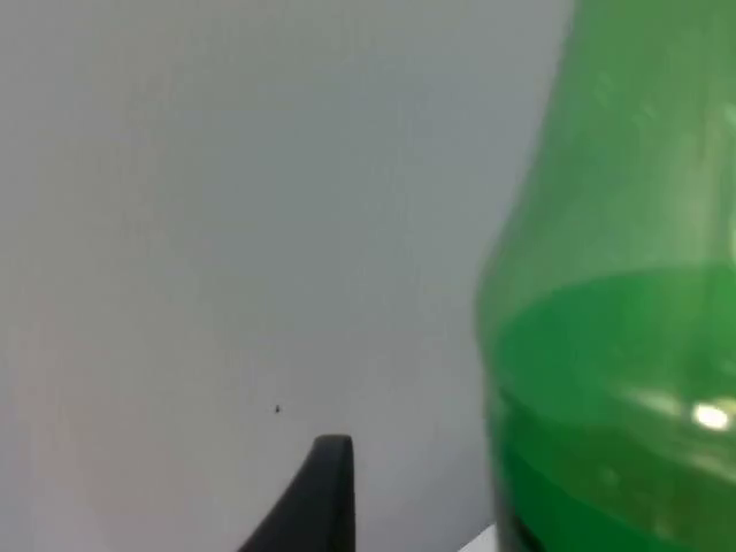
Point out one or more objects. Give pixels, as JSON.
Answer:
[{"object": "bottle", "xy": [621, 346]}]

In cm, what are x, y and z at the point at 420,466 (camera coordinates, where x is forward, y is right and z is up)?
(29.8, 2.0, -7.5)

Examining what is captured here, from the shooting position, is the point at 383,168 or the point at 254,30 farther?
the point at 383,168

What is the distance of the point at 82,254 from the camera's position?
0.182 m

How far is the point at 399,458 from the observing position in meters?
0.288

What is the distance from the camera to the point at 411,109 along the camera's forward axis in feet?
0.801

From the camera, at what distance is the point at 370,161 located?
238 mm

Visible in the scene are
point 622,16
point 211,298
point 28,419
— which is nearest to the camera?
point 28,419

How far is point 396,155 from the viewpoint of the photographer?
0.804 ft

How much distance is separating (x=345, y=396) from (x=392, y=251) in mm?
56

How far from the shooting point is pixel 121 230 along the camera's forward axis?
18.7cm

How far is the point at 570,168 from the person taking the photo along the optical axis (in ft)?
1.037

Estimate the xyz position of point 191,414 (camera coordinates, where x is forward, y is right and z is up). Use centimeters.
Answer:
(21.6, -5.5, -3.8)

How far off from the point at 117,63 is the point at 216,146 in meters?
0.034

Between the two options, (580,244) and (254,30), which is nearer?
(254,30)

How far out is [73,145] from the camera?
173mm

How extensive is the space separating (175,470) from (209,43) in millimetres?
126

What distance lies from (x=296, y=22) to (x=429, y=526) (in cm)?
21.5
